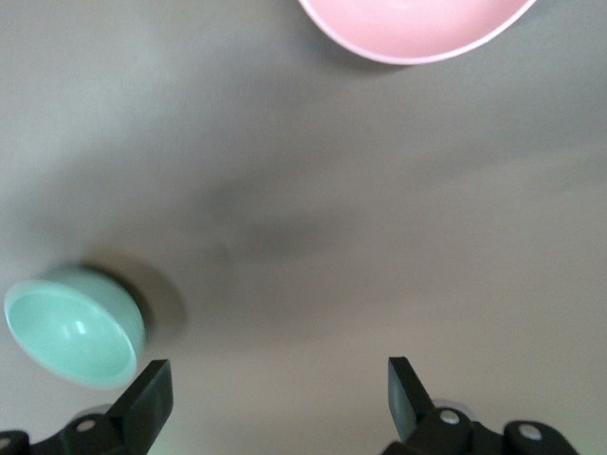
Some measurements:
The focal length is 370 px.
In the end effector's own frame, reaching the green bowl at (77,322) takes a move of 9 inches to the left, 3 inches down and 9 inches forward.
